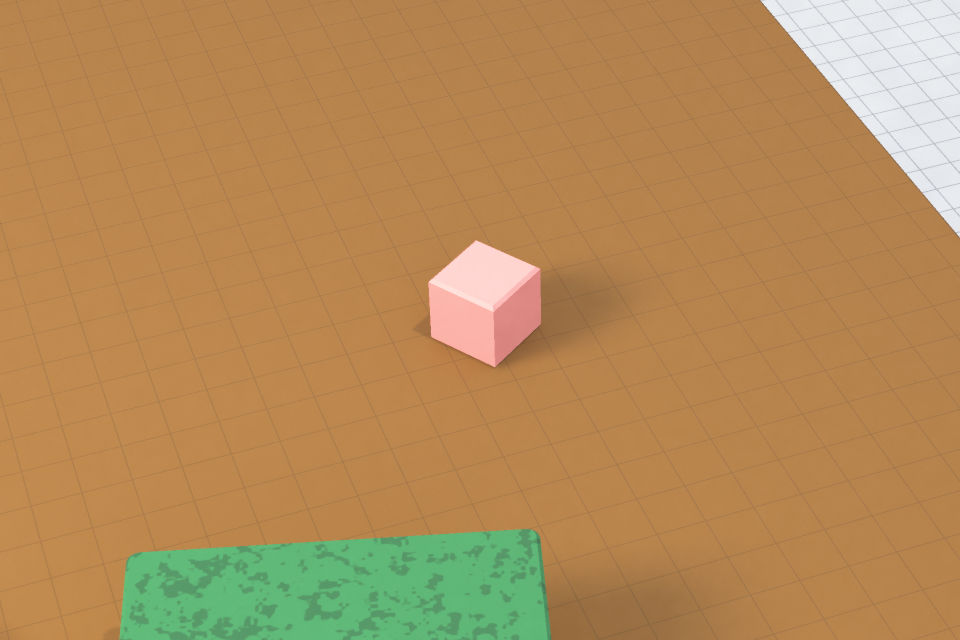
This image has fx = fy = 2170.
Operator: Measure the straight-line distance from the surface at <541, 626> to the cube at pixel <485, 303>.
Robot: 135mm
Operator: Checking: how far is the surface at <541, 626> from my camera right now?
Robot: 530mm
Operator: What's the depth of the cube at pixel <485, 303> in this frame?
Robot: 638mm
